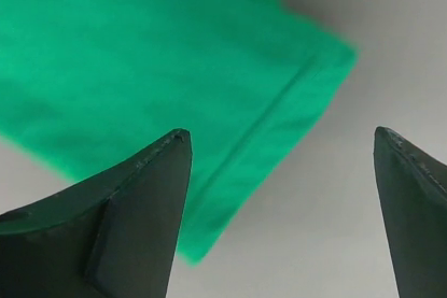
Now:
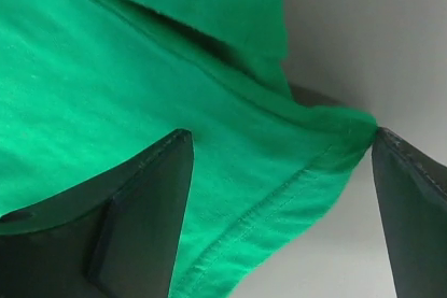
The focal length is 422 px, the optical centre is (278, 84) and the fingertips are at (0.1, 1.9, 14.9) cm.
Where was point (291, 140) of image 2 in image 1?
[283, 49]
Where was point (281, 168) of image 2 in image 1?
[275, 82]
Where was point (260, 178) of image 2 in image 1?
[257, 94]
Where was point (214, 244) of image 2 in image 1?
[218, 173]
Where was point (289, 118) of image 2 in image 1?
[281, 27]
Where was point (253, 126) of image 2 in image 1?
[252, 40]
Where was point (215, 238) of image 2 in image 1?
[219, 166]
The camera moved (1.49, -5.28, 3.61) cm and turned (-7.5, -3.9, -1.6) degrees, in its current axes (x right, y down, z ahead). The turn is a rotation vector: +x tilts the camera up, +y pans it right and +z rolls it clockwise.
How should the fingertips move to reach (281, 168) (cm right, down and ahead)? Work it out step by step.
Match in image 1: (275, 82)
Lens distortion: small
With the camera's turn undone = (275, 82) rotated by (7.5, 3.9, 1.6) degrees = (305, 27)
Shift in y = 27 - 168 = -141 px
Pixels from centre = 27 - 84 = -57 px
Depth = (focal length × move down - pixels from centre × move ahead) / shift = (422 × (-5.28) - (-57) × 3.61) / (-141) = (-2228.16 - (-205.77)) / (-141) = -2022.39 / (-141) = 14.3 cm
Right of the camera = (x - centre x) × depth / focal length = (281 - 278) × 14.3 / 422 = 0.1 cm
Down from the camera = (y - centre y) × depth / focal length = (168 - 84) × 14.3 / 422 = 2.8 cm
From the fingertips = (right, down, depth) - fingertips = (0.1, 2.8, 14.3) - (0.1, 1.9, 14.9) = (0.0, 0.9, -0.6) cm
Would closing now pinch that exact spot? yes
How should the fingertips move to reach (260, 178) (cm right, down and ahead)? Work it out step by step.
Match in image 1: (257, 94)
Lens distortion: small
With the camera's turn undone = (257, 94) rotated by (7.5, 3.9, 1.6) degrees = (286, 38)
Shift in y = 38 - 178 = -140 px
Pixels from centre = 38 - 84 = -46 px
Depth = (focal length × move down - pixels from centre × move ahead) / shift = (422 × (-5.28) - (-46) × 3.61) / (-140) = (-2228.16 - (-166.06)) / (-140) = -2062.1 / (-140) = 14.7 cm
Right of the camera = (x - centre x) × depth / focal length = (260 - 278) × 14.7 / 422 = -0.6 cm
Down from the camera = (y - centre y) × depth / focal length = (178 - 84) × 14.7 / 422 = 3.3 cm
From the fingertips = (right, down, depth) - fingertips = (-0.6, 3.3, 14.7) - (0.1, 1.9, 14.9) = (-0.7, 1.4, -0.2) cm
Would closing now pinch that exact spot? yes
